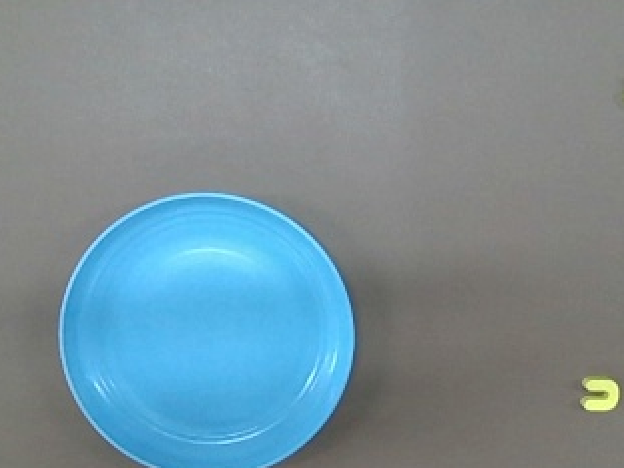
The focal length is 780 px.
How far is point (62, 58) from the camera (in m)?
0.516
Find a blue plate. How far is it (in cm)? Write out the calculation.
Pixel: (206, 337)
Endpoints: (58, 336), (353, 336)
Apparent span = 353 − 58 = 295 px
True span ≈ 19.9 cm
Distance = focal length × true span ÷ apparent span = 780 × 19.9 ÷ 295 = 52.6 cm
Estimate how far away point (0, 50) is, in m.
0.515
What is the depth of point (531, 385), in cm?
55.1
